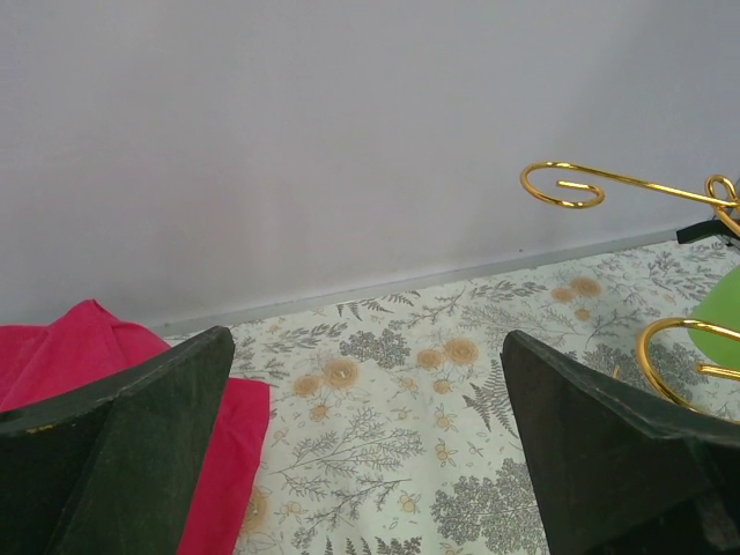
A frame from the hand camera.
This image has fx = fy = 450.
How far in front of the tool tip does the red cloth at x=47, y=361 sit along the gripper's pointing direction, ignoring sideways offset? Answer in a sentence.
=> For the fingertips to be even with the red cloth, the arm must advance 11 cm.
